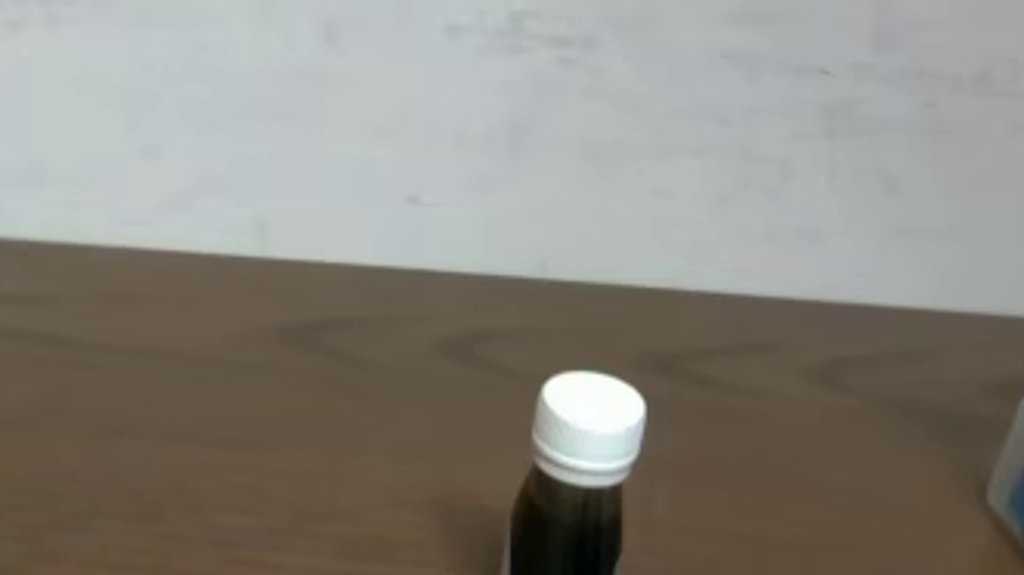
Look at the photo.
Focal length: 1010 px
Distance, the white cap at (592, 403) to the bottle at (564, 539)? ~40 mm
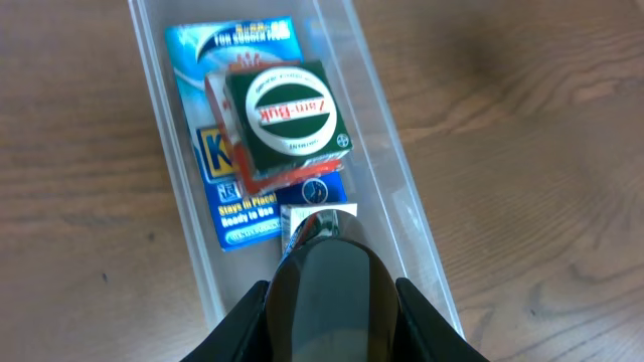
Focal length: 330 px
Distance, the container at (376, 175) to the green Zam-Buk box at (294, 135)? ~139 mm
